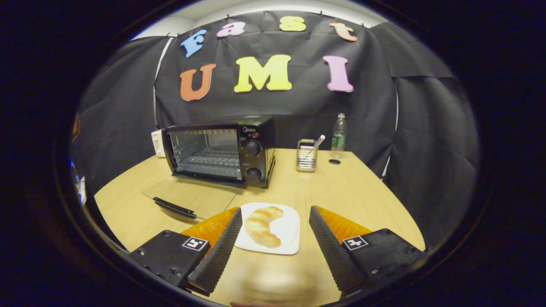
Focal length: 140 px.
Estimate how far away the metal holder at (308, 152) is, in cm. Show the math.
True span ≈ 8.1 cm
Edge pixels: (296, 154), (317, 155)
Apparent span = √((317 - 296)² + (155 - 154)²) = 21 px
Distance from the camera = focal length × true span / apparent span = 140 × 8.1 / 21 = 54.0 cm
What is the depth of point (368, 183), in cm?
39.3
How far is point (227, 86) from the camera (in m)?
0.741
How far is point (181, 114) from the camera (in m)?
0.824
